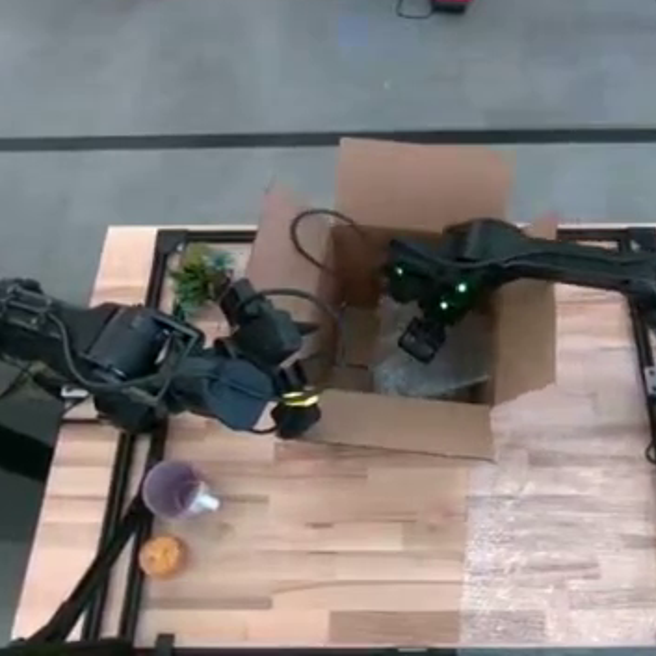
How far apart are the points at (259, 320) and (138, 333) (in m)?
0.115
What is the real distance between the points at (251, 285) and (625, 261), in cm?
42.8
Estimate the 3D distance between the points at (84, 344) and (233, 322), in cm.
16.9
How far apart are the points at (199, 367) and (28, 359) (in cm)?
34.1
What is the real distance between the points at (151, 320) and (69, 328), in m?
0.082
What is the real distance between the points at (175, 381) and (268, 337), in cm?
9.9
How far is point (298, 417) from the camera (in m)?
0.625
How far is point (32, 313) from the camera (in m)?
0.589
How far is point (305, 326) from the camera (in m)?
0.708
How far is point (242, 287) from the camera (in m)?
0.658
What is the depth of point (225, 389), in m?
0.521
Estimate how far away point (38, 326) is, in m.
0.578
